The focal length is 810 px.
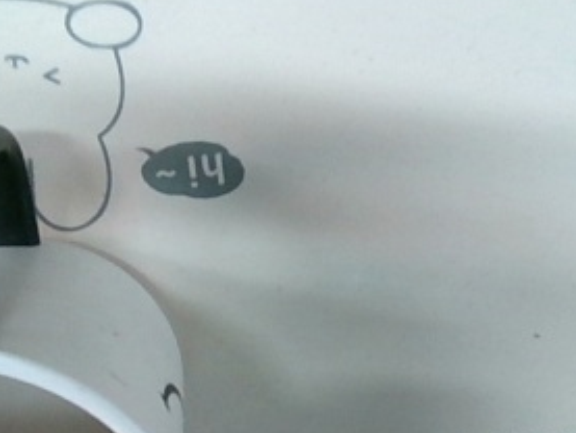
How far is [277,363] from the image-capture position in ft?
0.82

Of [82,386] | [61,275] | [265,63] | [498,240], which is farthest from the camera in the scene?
[498,240]

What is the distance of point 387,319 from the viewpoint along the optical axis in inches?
9.82

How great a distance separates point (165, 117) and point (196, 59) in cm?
1.8

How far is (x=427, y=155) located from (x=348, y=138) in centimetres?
2.4

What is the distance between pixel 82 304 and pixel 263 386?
8.0 centimetres

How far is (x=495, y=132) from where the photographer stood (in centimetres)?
23.6

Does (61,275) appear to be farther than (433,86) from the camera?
No

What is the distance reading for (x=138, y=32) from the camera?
218 mm

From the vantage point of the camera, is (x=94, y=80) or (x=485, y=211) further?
(x=485, y=211)

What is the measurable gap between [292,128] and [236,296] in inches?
2.07

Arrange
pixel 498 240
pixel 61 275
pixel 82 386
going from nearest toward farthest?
pixel 82 386, pixel 61 275, pixel 498 240

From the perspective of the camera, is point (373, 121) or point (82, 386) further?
point (373, 121)

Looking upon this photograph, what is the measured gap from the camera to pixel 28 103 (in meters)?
0.22

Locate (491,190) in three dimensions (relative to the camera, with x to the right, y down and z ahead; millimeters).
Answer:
(60, -7, 241)

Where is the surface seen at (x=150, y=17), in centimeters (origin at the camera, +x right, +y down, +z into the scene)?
(-3.6, -5.1, 21.7)

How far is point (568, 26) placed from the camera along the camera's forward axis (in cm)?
23.0

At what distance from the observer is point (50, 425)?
246 mm

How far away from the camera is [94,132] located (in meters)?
0.22

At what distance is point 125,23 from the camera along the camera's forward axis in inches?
8.55

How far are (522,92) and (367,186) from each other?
5.1cm

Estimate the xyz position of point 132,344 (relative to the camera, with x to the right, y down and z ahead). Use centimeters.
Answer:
(-3.7, 3.0, 18.9)

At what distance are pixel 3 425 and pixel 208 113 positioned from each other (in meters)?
0.12
